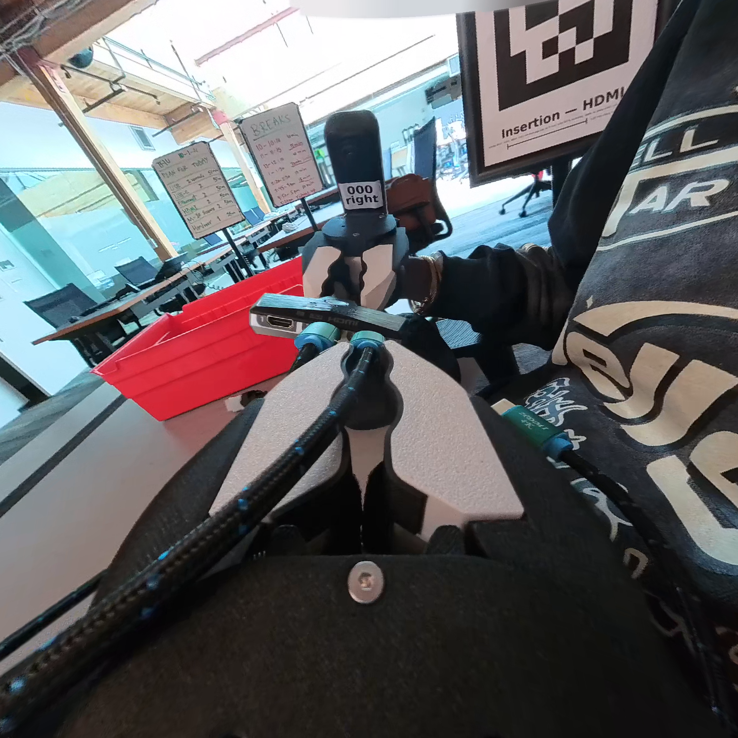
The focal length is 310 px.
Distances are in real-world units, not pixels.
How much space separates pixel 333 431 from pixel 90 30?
5226mm

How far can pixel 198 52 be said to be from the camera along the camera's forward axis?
4.637 metres

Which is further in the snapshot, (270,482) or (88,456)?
(88,456)

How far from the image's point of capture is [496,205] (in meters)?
3.638

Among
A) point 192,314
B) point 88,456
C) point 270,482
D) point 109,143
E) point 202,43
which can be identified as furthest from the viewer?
point 109,143

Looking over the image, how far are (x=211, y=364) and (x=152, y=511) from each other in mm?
363

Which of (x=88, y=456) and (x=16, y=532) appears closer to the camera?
(x=16, y=532)

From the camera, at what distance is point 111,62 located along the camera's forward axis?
13.335 ft

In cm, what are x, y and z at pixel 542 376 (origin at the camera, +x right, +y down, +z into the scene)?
(15.6, 0.6, 27.8)

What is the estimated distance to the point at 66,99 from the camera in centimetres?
336.4

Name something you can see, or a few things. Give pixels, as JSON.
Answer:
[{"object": "braided black-and-blue cable", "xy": [239, 499]}]

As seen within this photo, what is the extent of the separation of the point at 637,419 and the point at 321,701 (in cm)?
20.7

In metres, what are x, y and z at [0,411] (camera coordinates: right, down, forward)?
(-4.278, 0.494, 3.599)

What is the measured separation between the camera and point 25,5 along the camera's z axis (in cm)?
294.6

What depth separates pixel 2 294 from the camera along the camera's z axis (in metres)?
3.868

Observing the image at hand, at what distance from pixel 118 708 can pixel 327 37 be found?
6.900 meters

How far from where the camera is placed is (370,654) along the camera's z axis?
0.138 ft

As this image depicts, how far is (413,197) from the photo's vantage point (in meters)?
1.911
